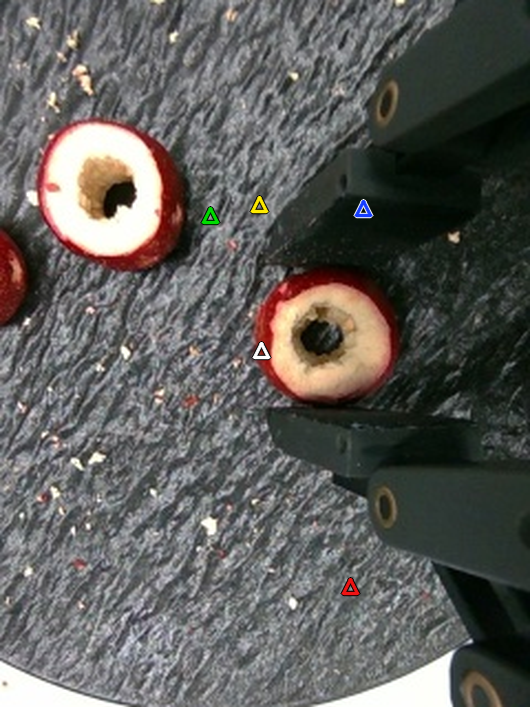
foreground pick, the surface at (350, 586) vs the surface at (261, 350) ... the surface at (261, 350)
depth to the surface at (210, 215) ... 115 millimeters
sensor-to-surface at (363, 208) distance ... 72 millimeters
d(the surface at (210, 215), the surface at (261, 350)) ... 44 millimeters
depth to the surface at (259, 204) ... 114 millimeters
